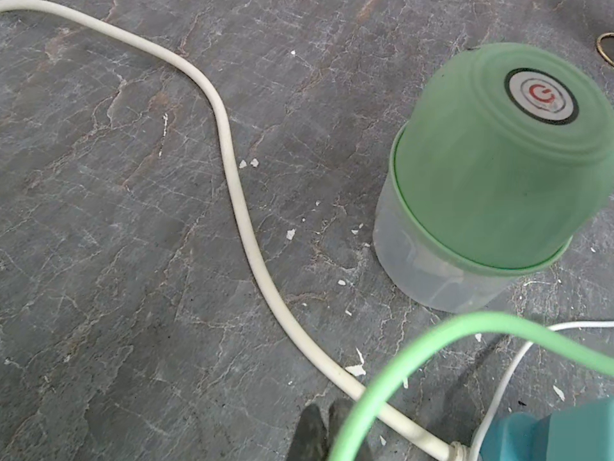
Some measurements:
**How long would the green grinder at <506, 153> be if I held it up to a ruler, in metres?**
around 0.122m

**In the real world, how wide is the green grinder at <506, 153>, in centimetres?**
About 8.0cm.

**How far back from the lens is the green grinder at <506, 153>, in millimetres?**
151mm or so.

